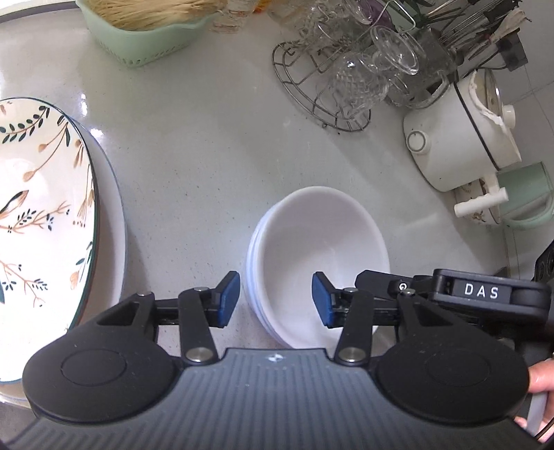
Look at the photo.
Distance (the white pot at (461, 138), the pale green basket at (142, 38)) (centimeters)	42.0
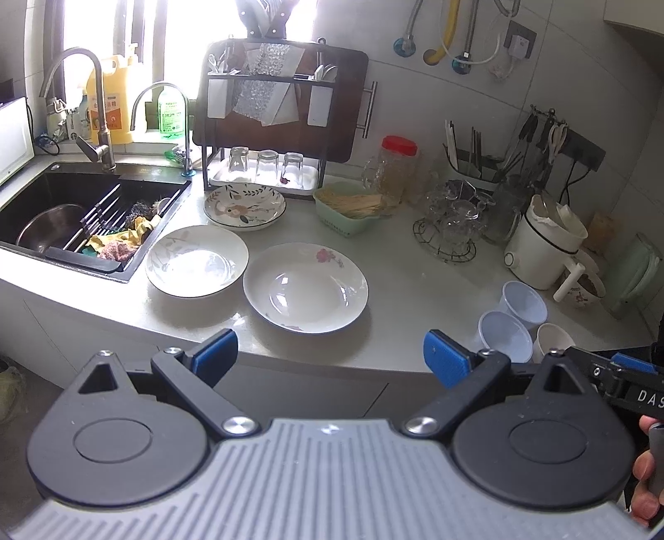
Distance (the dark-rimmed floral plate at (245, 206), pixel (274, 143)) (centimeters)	18.2
